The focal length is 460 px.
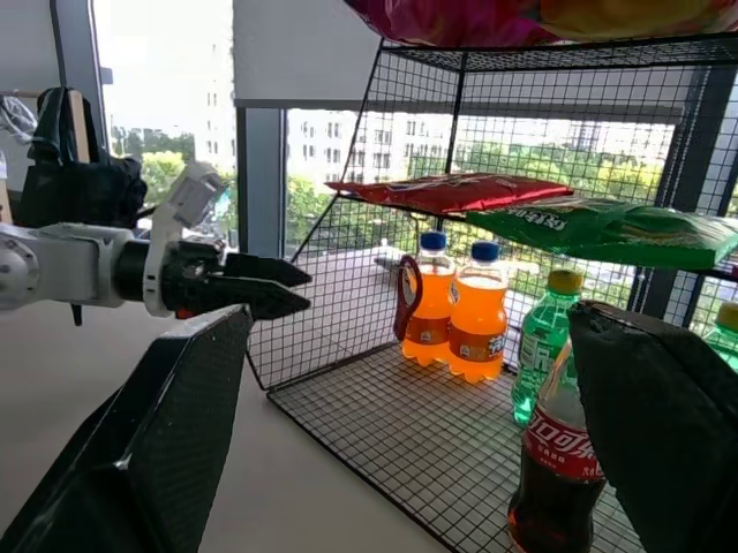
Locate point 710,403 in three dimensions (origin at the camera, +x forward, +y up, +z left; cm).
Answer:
(6.1, -1.7, -4.7)

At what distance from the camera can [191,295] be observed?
35.9 cm

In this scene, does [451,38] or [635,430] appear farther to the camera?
[451,38]

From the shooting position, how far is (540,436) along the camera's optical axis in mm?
287

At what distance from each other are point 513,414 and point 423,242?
20.4 cm

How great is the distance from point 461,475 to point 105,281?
32.7 cm

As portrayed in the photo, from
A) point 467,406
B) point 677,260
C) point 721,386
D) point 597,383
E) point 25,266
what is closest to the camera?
point 721,386

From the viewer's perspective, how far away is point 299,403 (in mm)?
453

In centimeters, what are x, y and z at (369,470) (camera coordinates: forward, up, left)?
(37.4, -15.8, -0.3)

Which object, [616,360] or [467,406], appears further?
[467,406]

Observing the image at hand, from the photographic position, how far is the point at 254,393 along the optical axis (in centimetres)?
47.1

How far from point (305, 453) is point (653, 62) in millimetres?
438

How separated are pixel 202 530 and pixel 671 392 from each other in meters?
0.07

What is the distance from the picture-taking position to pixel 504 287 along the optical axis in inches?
18.39

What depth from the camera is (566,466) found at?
27.4 centimetres

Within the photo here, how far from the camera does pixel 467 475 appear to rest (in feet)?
1.23

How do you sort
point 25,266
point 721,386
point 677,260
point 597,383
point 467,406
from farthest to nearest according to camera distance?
point 467,406 > point 25,266 > point 677,260 > point 597,383 > point 721,386

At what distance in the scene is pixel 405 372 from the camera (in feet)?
1.72

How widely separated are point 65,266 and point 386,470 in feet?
0.99

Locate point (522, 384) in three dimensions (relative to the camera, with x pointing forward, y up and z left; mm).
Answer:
(414, -97, -143)

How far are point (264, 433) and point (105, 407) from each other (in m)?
0.38

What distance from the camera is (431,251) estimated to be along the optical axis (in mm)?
511

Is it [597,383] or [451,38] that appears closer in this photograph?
[597,383]
